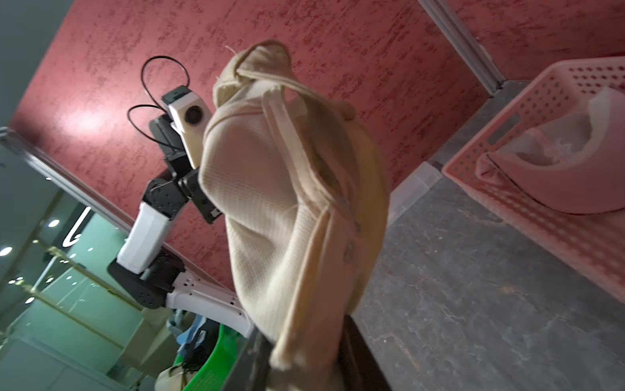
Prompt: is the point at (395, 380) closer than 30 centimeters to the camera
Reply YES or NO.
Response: NO.

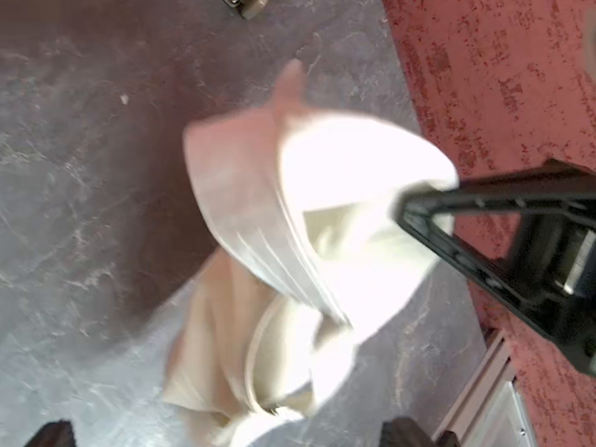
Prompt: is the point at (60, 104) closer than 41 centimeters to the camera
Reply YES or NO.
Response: YES.

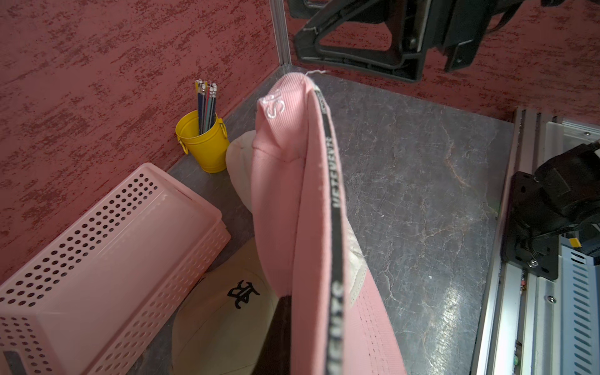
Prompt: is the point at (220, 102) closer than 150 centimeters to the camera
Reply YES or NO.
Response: YES.

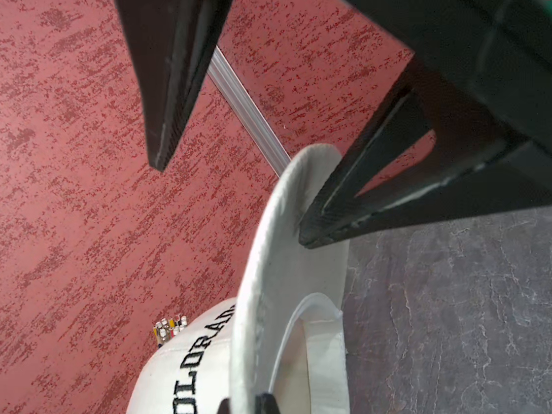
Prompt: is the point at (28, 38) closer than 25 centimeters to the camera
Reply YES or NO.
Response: NO.

